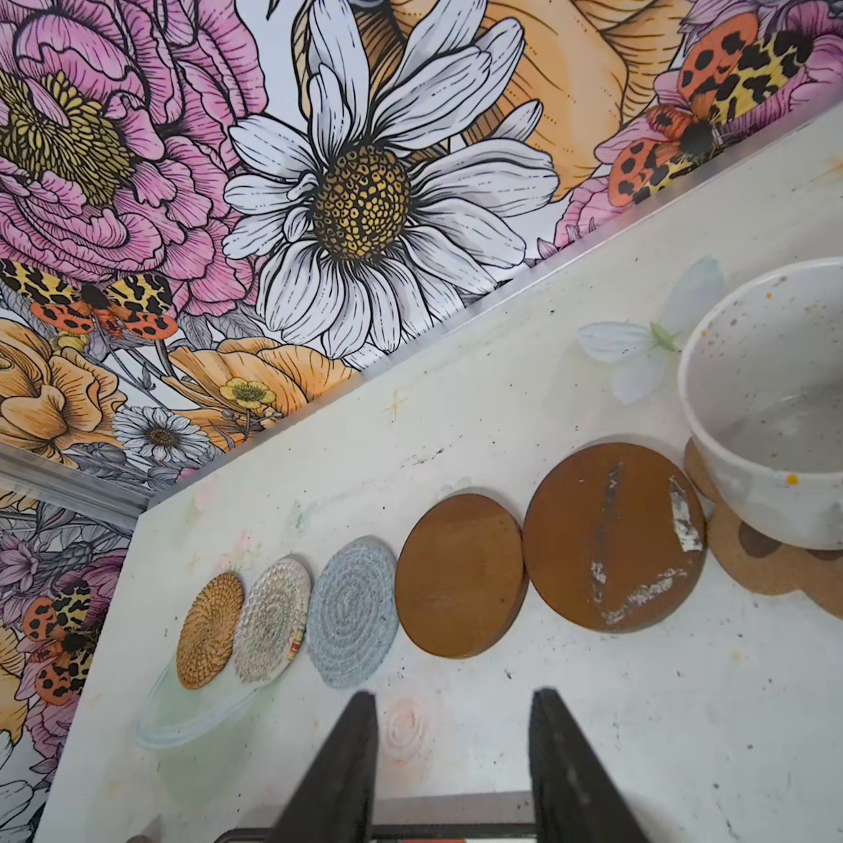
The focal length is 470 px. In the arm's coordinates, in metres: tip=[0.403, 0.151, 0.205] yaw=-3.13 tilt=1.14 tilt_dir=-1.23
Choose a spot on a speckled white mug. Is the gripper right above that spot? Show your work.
Speckled white mug: at (832, 367)
Where the gripper would land: (680, 742)
Gap right in the image ≈ 0.115 m
Gap up in the image ≈ 0.143 m
Image right, in the arm's axes = (cos(yaw), sin(yaw)) = (cos(-3.13), sin(-3.13)) = (-1.000, -0.012)
Image up, in the arm's axes = (-sin(yaw), cos(yaw)) = (0.012, -1.000)
Move = gap right · image right + gap up · image up = 0.115 · (-1.000, -0.012) + 0.143 · (0.012, -1.000) = (-0.113, -0.144) m
Target = tip + move = (0.403, 0.151) + (-0.113, -0.144) = (0.290, 0.007) m
Distance to move = √((-0.113)² + (-0.144)²) = 0.183 m
Lined up (within 0.02 m)? 0.183 ≥ 0.02, so no
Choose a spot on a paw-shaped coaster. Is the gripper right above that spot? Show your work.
Paw-shaped coaster: at (771, 566)
Where the gripper would land: (680, 742)
Gap right in the image ≈ 0.062 m
Gap up in the image ≈ 0.069 m
Image right, in the arm's axes = (cos(yaw), sin(yaw)) = (cos(-3.13), sin(-3.13)) = (-1.000, -0.012)
Image up, in the arm's axes = (-sin(yaw), cos(yaw)) = (0.012, -1.000)
Move = gap right · image right + gap up · image up = 0.062 · (-1.000, -0.012) + 0.069 · (0.012, -1.000) = (-0.061, -0.070) m
Target = tip + move = (0.403, 0.151) + (-0.061, -0.070) = (0.342, 0.081) m
Distance to move = √((-0.061)² + (-0.070)²) = 0.093 m
Lined up (within 0.02 m)? 0.093 ≥ 0.02, so no
